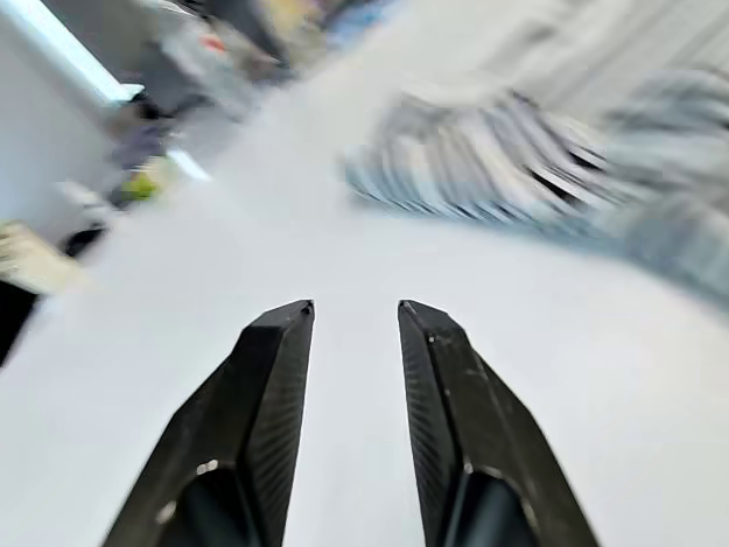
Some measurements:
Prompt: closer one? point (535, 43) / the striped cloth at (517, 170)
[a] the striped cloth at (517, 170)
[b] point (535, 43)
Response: a

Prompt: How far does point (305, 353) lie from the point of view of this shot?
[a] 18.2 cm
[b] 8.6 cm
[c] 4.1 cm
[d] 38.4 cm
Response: b

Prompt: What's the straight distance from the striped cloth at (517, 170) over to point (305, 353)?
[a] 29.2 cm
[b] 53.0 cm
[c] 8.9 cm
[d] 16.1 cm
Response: d

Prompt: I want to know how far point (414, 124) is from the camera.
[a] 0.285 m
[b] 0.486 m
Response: a

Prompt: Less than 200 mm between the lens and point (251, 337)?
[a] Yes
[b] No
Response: a

